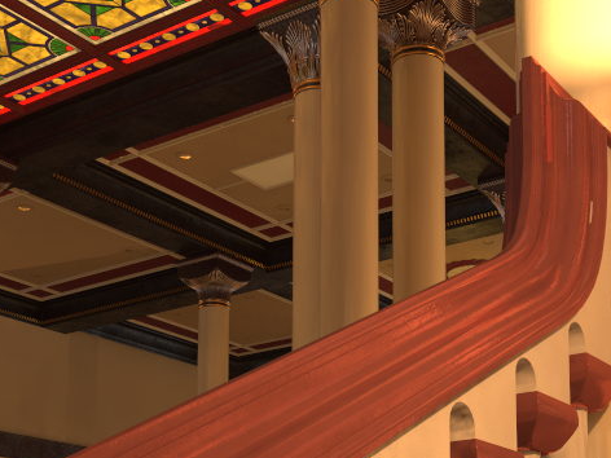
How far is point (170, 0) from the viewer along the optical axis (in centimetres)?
905

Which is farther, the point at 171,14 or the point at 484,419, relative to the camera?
the point at 171,14

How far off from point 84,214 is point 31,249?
2.15 metres

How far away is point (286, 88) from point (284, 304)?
6757 millimetres

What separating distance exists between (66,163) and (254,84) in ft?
7.75

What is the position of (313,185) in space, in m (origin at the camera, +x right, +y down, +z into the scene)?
(0.05, -0.28, 8.14)

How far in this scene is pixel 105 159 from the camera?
1167 centimetres

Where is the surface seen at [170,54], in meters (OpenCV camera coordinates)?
(-1.09, -1.33, 9.68)

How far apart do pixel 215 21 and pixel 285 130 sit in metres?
1.91

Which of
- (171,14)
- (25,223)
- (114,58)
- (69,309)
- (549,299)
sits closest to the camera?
(549,299)

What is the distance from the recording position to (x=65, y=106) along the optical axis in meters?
10.5

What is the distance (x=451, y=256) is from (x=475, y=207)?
196 centimetres

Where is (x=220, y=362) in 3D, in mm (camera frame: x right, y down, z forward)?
(-962, 1508, 12947)

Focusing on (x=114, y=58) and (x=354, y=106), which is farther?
(x=114, y=58)

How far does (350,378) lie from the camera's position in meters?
0.88

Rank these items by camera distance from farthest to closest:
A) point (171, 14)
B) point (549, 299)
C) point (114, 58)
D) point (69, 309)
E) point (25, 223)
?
1. point (69, 309)
2. point (25, 223)
3. point (114, 58)
4. point (171, 14)
5. point (549, 299)

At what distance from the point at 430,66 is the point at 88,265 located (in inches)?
303

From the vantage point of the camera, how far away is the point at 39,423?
15.6 metres

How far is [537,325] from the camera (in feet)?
3.63

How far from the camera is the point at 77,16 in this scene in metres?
9.27

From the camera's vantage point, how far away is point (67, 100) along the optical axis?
1047 centimetres

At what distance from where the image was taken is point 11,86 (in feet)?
33.6
